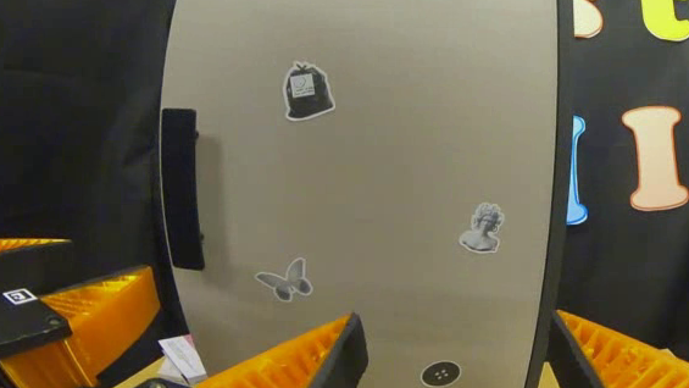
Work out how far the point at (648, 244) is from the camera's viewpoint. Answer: roughly 74.9 centimetres
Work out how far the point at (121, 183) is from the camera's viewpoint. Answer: roughly 90.6 centimetres
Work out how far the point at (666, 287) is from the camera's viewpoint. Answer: roughly 72.7 centimetres
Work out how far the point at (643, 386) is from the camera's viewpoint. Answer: roughly 7.5 centimetres
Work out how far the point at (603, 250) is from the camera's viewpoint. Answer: roughly 78.9 centimetres
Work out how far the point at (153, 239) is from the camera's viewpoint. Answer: roughly 95.6 centimetres
